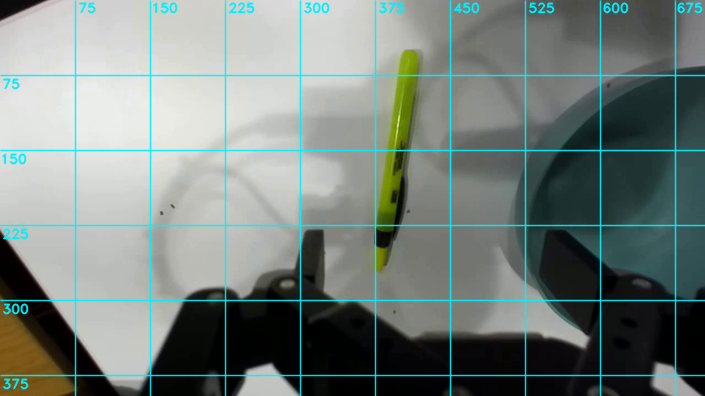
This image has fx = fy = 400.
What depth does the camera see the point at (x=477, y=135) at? 10.9 in
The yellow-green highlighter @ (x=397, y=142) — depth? 10.4 in
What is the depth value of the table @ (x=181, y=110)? 10.5 in
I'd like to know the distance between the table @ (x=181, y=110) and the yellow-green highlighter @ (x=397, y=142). 5.7 in
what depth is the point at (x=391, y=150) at 10.5 in
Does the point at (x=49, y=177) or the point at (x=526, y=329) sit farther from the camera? The point at (x=526, y=329)
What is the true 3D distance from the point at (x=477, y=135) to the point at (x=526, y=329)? 6.6 in
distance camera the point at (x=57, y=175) 11.0 in
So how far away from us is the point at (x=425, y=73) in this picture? 10.4 in
